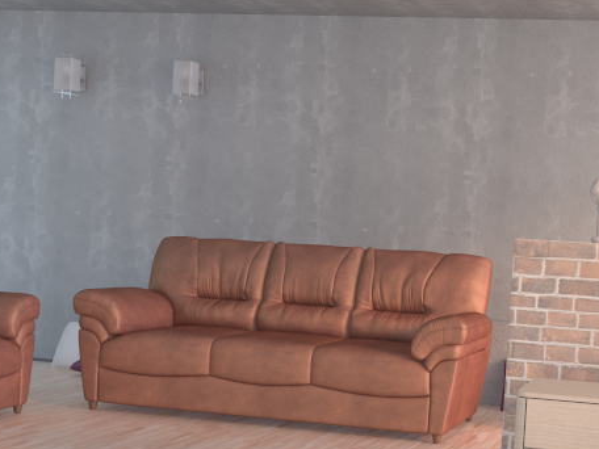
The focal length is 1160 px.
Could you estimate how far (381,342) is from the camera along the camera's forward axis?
6331 mm

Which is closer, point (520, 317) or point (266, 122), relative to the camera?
point (520, 317)

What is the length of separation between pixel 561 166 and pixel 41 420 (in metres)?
3.50

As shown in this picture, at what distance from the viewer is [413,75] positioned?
7664mm

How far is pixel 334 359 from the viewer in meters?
5.97

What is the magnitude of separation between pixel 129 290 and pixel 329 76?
209 cm

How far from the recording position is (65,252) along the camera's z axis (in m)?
8.49

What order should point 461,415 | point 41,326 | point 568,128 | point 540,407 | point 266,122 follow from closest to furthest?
point 540,407 < point 461,415 < point 568,128 < point 266,122 < point 41,326

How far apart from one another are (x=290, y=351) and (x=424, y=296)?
92 centimetres

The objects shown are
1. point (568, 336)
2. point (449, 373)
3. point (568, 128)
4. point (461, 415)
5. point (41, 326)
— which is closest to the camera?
point (568, 336)

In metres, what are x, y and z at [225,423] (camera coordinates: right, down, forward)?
(-0.39, 1.05, 6.18)

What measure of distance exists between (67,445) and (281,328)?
5.40 feet

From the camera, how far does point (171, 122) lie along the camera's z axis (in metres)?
8.24

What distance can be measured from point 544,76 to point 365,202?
4.68ft

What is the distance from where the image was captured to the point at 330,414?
5974 millimetres

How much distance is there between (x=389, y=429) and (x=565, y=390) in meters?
2.58

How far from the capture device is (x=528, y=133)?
24.3 feet

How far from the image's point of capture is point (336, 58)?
309 inches

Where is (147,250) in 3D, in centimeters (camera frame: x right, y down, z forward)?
(-104, 18, 828)

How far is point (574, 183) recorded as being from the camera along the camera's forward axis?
23.9 feet

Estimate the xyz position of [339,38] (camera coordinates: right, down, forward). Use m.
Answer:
(0.27, -1.23, 7.84)

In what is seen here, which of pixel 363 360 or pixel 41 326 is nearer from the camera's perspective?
pixel 363 360
